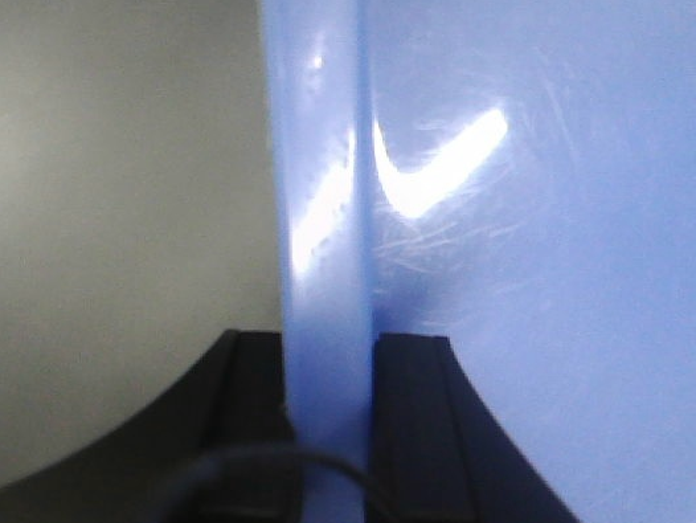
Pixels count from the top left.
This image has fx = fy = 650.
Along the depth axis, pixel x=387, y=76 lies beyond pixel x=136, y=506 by 91 millimetres.
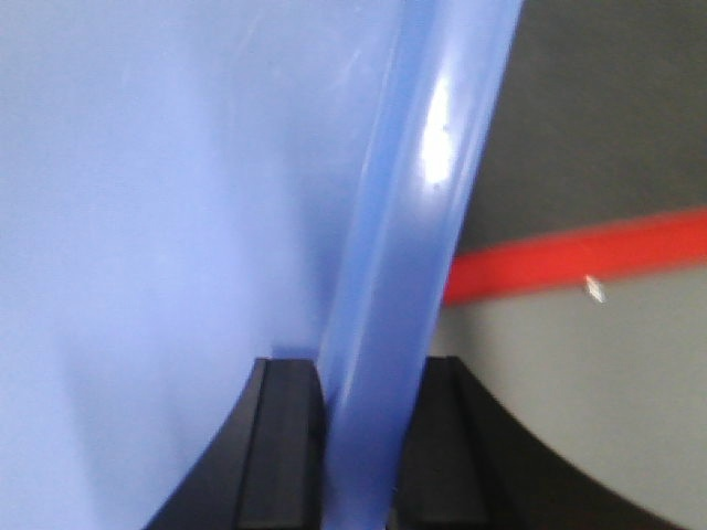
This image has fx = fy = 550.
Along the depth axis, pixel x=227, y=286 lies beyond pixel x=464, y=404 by 47 millimetres.
